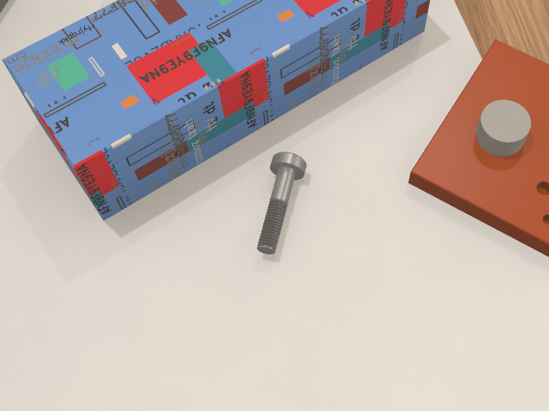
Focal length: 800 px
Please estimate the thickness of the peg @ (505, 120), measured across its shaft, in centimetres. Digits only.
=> 2.1
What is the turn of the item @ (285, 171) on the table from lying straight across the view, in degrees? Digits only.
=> 76
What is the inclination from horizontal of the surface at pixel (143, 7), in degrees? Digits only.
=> 0
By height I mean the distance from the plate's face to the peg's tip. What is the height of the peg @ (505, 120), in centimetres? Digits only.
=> 1.2
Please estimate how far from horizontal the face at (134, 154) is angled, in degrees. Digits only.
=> 90
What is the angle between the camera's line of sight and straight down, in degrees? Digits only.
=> 26
